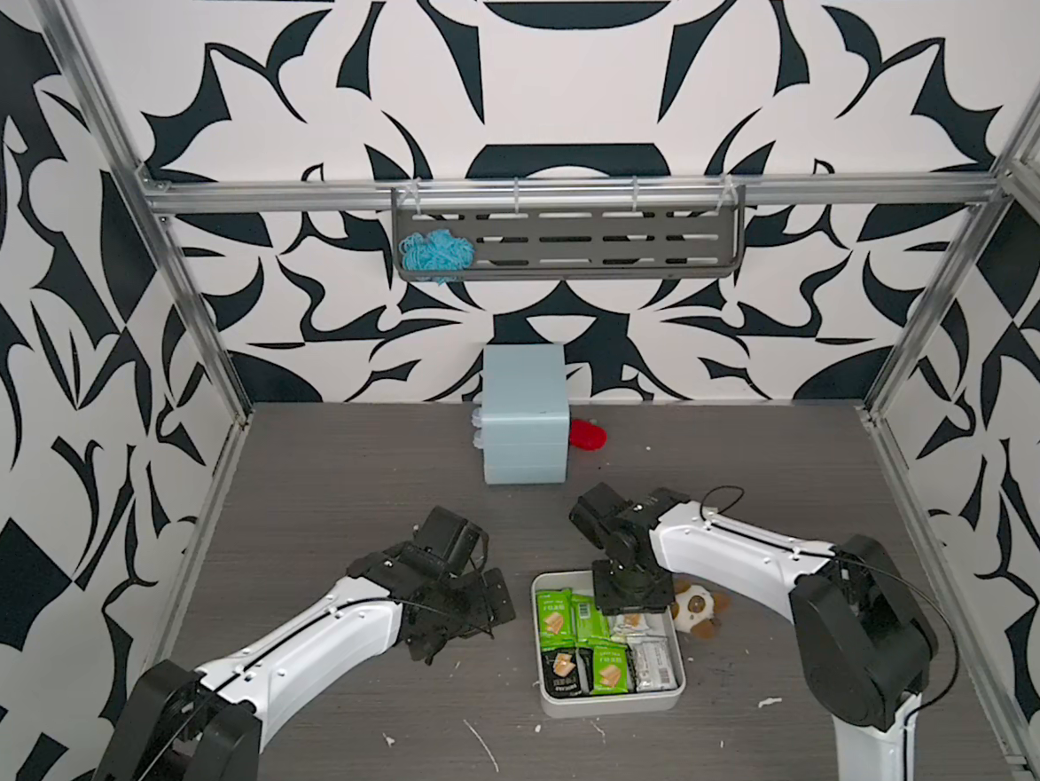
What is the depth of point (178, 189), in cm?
93.7
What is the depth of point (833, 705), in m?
0.547
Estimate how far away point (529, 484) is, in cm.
112.4
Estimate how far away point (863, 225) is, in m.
1.005
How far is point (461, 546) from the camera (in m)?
0.709
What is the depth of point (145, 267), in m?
1.010
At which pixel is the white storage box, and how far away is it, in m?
(543, 580), 0.951 m
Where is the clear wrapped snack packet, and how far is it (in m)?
(652, 657), 0.890 m
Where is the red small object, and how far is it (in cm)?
(590, 437), 117.0 cm
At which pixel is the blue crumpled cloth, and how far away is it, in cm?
(439, 249), 92.1 cm
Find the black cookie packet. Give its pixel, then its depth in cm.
(568, 674), 87.6 cm
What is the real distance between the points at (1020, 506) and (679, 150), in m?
0.675
